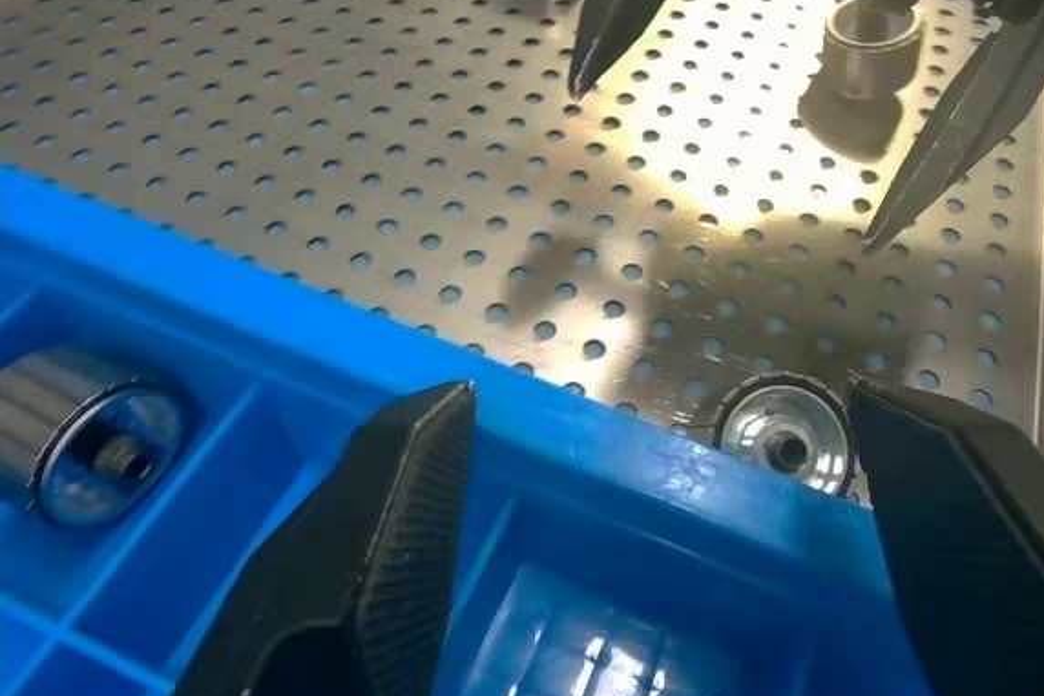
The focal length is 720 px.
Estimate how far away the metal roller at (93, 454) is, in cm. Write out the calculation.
Physical span ≈ 3.5 cm
Opposite edges: (93, 351), (93, 523)
Span in pixels = 523 - 351 = 172 px
Distance from the camera = focal length · physical span / span in pixels = 720 · 3.5 / 172 = 14.7 cm
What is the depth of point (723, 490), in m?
0.116
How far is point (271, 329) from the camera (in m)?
0.130
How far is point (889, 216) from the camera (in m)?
0.161
